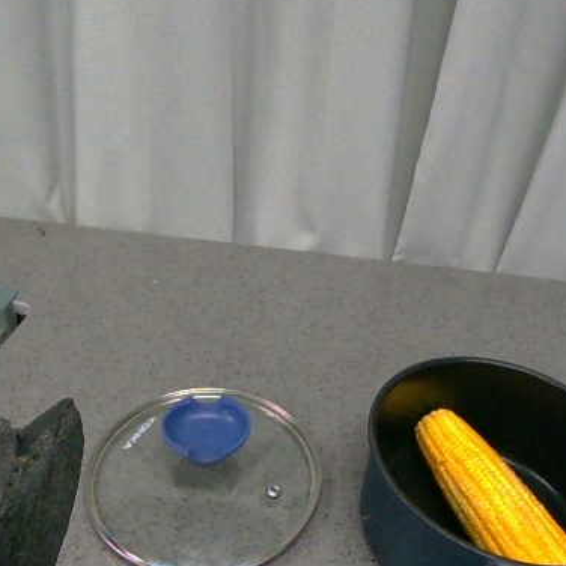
**Please estimate how far the corn lies ahead of the gripper tips along its pointing axis.**
163 mm.

**In gripper-forward terms, how far away is the pot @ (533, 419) from the tips?**
260 mm.

**Do you need to move left to be aligned with the pot? Reply YES or NO.**
NO.

**So is the corn left of the fingers, or right of them?**
Right.

**wrist camera vertical offset from the gripper's centerline to the corn**
215 mm down.

